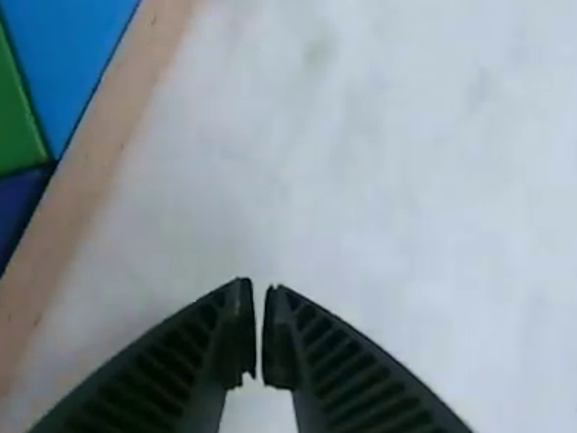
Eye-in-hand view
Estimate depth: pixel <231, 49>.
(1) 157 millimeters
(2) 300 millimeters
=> (1)
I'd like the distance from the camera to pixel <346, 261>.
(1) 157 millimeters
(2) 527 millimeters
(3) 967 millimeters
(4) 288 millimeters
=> (1)
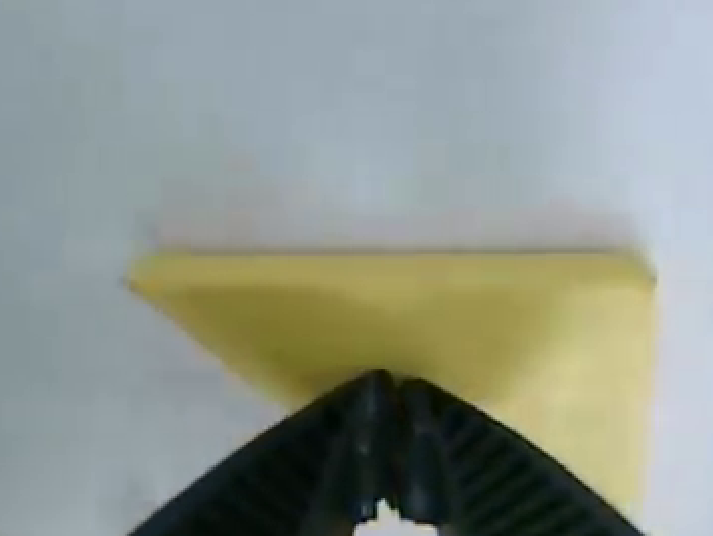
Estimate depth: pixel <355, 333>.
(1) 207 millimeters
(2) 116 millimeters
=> (2)
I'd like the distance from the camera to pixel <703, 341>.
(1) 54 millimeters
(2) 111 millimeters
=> (2)
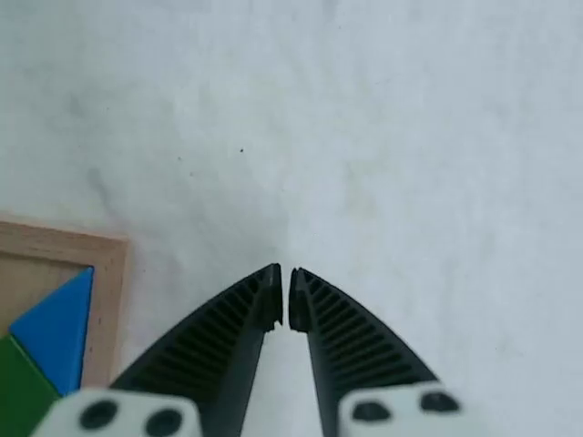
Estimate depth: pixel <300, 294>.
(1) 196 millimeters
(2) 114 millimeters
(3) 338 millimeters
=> (2)
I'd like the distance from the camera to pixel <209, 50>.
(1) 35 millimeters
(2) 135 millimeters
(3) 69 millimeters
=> (2)
